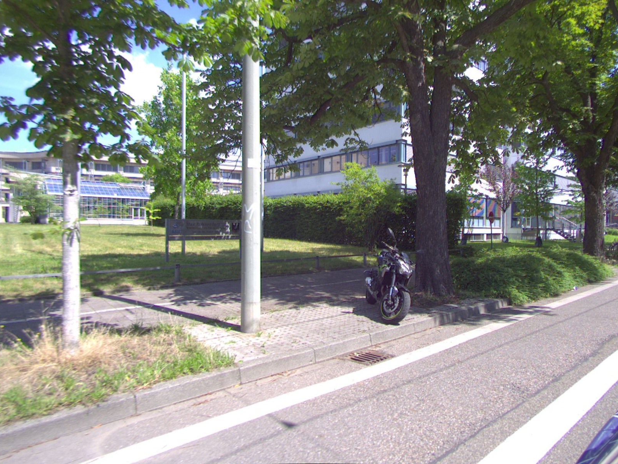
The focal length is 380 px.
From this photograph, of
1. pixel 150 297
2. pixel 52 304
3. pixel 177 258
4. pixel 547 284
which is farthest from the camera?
pixel 177 258

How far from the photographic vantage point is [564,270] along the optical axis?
1025 centimetres

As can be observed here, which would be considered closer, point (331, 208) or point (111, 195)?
point (331, 208)

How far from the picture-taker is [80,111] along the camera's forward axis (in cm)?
399

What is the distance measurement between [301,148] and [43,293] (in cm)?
618

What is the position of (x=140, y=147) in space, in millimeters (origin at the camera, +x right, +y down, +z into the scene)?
(-2088, -1013, 4808)

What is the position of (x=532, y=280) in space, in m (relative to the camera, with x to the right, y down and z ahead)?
(5.32, 1.12, 9.01)

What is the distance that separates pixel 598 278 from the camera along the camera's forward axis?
11579 mm

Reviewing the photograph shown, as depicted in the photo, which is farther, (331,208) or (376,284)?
(331,208)

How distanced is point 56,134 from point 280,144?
7516 millimetres

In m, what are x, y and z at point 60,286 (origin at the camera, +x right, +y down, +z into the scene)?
(-5.10, 1.08, 8.01)

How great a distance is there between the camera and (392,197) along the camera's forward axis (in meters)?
18.5

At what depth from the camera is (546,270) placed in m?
9.70

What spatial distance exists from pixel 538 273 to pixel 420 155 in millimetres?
4431

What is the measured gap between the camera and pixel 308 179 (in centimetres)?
3449

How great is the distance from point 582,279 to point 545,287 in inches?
109

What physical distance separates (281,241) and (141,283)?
17.8 meters

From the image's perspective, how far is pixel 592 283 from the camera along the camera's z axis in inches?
428

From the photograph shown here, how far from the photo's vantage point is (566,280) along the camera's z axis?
32.0 feet

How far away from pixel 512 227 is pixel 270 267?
106 feet

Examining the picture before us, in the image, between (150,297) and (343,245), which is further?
(343,245)

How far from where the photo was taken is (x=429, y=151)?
770 centimetres

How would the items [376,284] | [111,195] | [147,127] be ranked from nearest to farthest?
[147,127]
[376,284]
[111,195]
